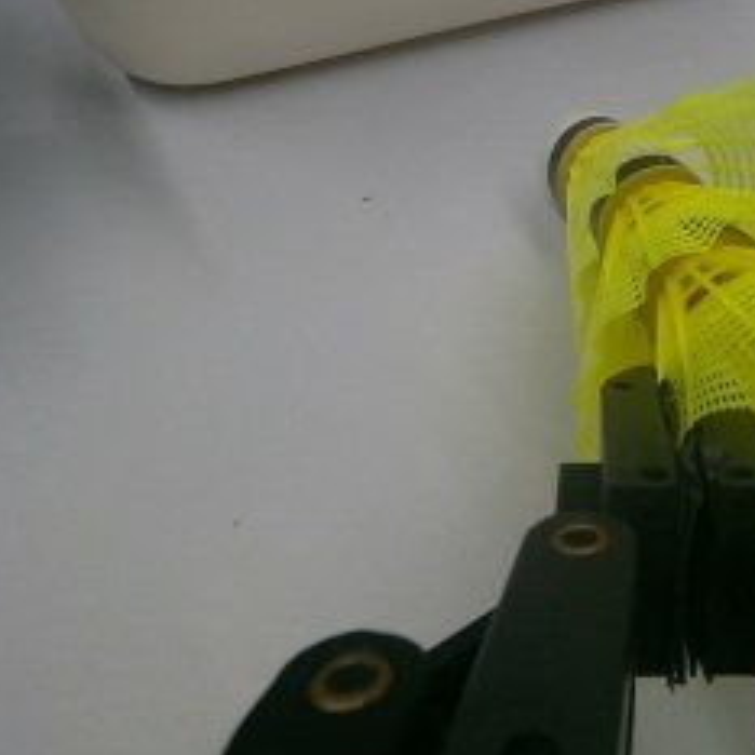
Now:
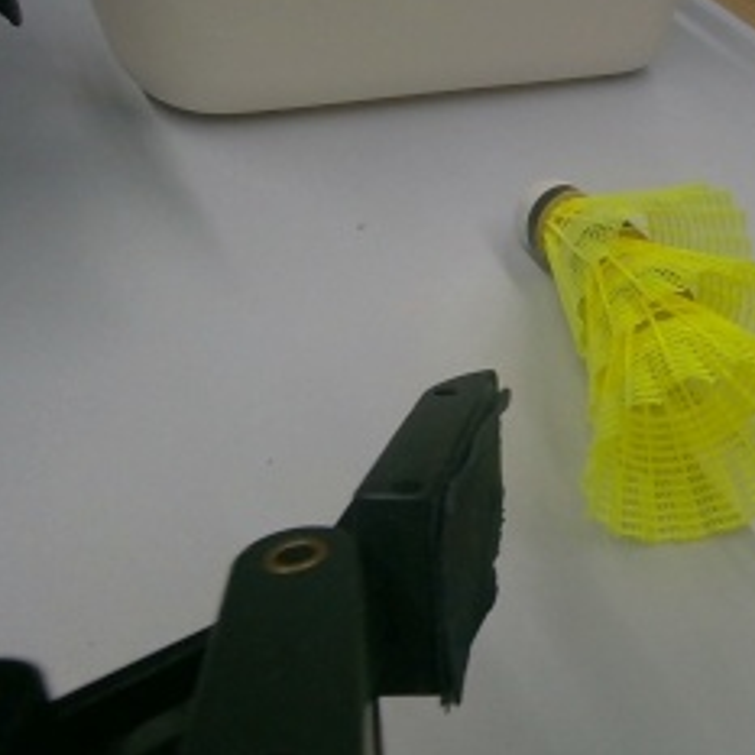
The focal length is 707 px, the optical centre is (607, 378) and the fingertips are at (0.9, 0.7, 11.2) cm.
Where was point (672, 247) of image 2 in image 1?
[736, 189]
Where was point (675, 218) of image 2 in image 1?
[743, 148]
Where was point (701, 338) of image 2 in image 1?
out of view
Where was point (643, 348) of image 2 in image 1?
[706, 327]
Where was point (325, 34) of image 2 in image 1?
out of view
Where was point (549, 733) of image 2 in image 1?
out of view
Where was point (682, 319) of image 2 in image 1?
out of view
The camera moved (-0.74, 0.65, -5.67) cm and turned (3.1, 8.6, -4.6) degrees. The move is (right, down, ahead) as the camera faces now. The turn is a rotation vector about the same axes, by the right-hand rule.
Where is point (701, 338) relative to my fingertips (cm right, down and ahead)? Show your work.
Match in image 1: out of view, so can't triangulate
Depth by eye ~ 17.6 cm
Right of the camera = (x - centre x) * depth / focal length = (701 - 607) * 17.6 / 707 = 2.3 cm
Down from the camera = (y - centre y) * depth / focal length = (338 - 378) * 17.6 / 707 = -1.0 cm
From the fingertips = (right, down, depth) - fingertips = (2.3, -1.0, 17.6) - (0.9, 0.7, 11.2) = (1.4, -1.7, 6.4) cm
Between the fingers? no
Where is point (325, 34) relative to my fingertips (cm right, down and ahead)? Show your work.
Match in image 1: out of view, so can't triangulate
Depth by eye ~ 25.8 cm
Right of the camera ~ -10.4 cm
Down from the camera ~ -12.7 cm
From the fingertips = (right, down, depth) - fingertips = (-10.4, -12.7, 25.8) - (0.9, 0.7, 11.2) = (-11.3, -13.4, 14.6) cm
Between the fingers? no
